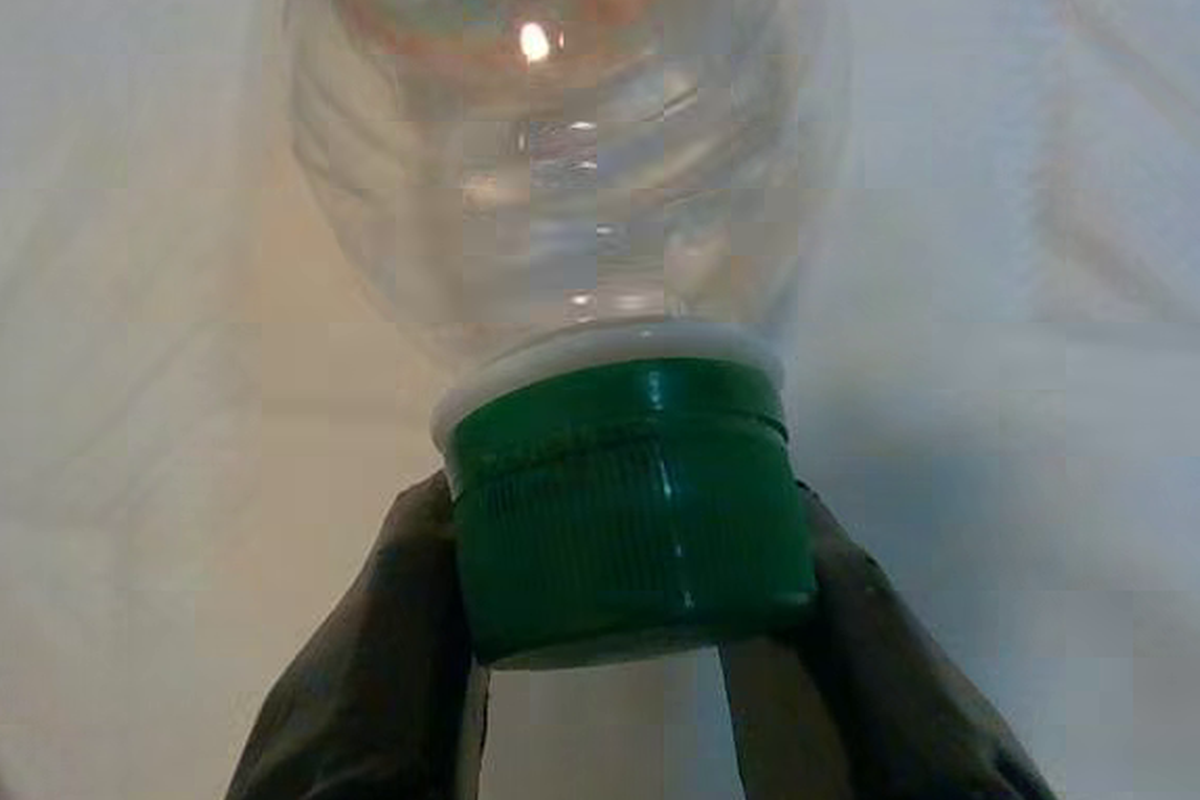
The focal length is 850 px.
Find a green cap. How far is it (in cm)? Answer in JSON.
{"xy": [629, 516], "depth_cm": 6.5}
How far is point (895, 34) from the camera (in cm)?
12.6
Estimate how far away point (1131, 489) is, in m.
0.112
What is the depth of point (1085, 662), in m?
0.112
